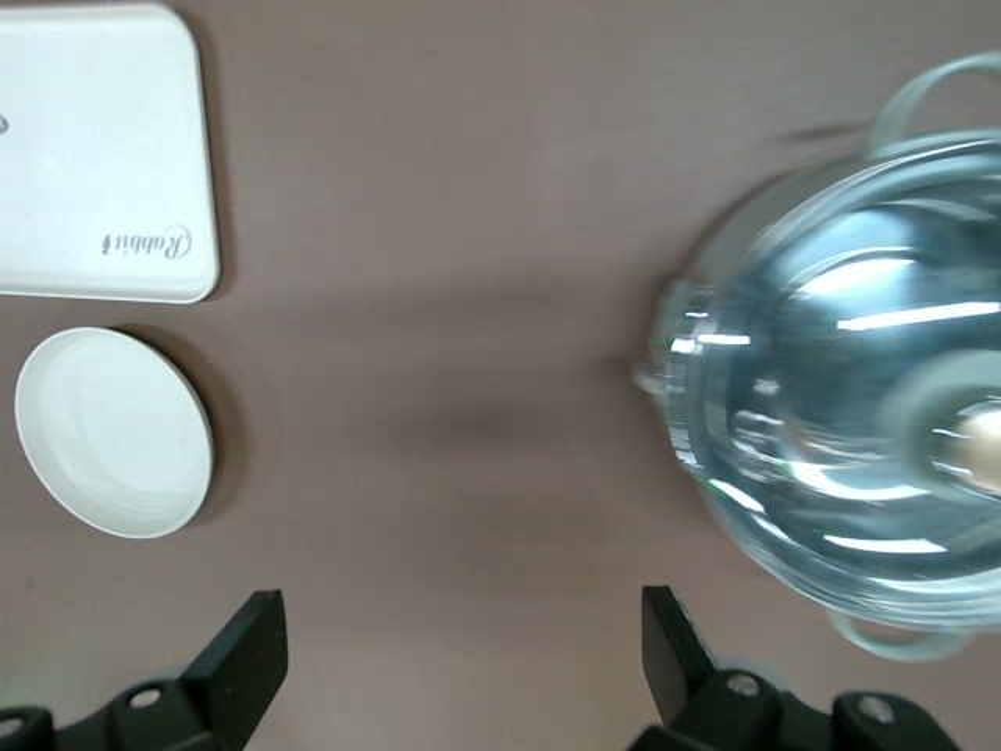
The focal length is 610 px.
Of the plate and the tray, the camera is farther from the plate.
The plate is approximately 8 inches in width.
